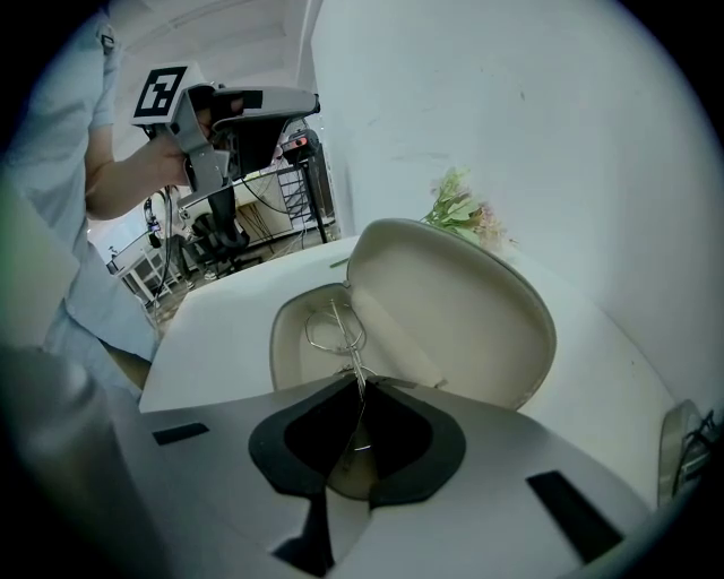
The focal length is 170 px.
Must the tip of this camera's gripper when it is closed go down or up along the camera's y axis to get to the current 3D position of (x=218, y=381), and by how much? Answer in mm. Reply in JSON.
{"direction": "down", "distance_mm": 43}

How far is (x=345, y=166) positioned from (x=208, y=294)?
1105 millimetres

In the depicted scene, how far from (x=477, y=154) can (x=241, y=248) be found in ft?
6.566

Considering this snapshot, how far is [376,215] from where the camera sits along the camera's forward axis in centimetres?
78.5

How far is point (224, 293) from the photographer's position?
8.99 inches

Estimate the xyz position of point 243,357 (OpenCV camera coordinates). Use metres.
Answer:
(-0.126, 0.071, 0.151)

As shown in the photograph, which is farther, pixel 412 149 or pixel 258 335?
pixel 412 149

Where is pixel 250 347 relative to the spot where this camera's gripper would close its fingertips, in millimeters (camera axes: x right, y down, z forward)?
(-115, 8, 52)

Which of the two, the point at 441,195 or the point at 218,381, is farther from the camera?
the point at 441,195

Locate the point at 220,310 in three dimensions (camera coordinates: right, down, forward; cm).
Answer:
(-20.5, 2.8, 20.0)

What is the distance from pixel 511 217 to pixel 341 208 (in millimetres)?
1421

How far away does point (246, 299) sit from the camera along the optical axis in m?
0.213

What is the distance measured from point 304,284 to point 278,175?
265.7 centimetres

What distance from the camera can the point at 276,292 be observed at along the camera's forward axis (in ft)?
0.707

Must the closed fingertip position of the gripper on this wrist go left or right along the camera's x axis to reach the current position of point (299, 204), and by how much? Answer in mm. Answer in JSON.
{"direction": "left", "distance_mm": 986}

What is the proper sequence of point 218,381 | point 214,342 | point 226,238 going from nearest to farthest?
point 218,381 → point 214,342 → point 226,238

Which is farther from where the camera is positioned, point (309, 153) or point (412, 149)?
point (309, 153)

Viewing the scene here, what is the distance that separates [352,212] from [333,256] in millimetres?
1015

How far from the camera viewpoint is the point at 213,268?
1657mm

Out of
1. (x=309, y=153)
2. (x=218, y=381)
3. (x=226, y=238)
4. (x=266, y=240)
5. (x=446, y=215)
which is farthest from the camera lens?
(x=266, y=240)

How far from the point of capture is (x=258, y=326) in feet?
0.581

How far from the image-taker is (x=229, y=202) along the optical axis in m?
1.251

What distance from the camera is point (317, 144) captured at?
0.757 m

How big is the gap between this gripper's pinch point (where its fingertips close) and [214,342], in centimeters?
18.5

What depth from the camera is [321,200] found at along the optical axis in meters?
2.432

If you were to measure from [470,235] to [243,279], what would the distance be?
1.208 feet

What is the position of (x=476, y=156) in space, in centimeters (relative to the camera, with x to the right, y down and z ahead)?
(21.2, -25.2, 23.8)
